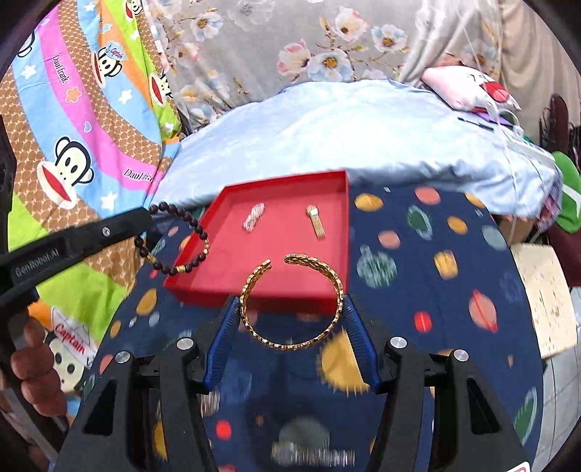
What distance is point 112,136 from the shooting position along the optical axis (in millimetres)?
523

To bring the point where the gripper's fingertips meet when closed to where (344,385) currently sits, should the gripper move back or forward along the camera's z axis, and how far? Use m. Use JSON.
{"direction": "forward", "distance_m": 0.055}

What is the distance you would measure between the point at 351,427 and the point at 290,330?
0.422ft

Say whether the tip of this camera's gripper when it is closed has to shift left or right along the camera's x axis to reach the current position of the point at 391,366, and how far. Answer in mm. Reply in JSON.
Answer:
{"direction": "right", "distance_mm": 35}

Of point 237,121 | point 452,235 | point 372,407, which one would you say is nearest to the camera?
point 372,407

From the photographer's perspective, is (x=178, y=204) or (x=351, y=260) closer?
(x=351, y=260)

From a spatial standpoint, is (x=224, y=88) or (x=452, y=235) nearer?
(x=452, y=235)

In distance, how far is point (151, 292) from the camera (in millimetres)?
342

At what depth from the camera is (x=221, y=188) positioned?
1.486ft

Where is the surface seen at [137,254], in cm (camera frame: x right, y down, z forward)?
(-36.9, 2.4, 44.8)

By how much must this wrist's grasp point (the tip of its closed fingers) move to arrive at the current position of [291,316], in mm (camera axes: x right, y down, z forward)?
(-2, 47, 123)

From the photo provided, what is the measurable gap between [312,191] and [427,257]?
0.230 meters

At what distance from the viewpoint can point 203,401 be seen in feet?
0.645

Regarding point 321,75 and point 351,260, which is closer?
point 351,260

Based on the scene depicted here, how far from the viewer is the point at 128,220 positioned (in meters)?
0.119

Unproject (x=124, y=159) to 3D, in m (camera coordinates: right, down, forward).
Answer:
(-0.554, -0.283, 0.552)

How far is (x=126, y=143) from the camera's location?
0.566 meters

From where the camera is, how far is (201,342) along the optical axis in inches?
3.09

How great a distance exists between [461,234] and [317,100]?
81.5cm

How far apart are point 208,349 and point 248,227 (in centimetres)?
31.8

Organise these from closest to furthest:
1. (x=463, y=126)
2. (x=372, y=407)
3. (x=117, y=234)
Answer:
1. (x=117, y=234)
2. (x=372, y=407)
3. (x=463, y=126)

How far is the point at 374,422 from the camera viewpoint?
0.149 metres

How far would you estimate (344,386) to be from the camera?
183mm

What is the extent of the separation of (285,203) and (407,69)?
98.7 centimetres

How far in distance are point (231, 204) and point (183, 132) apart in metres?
0.819

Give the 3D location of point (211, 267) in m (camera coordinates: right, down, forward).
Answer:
(-0.128, 0.036, 0.345)

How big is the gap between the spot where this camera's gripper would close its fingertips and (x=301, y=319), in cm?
12.8
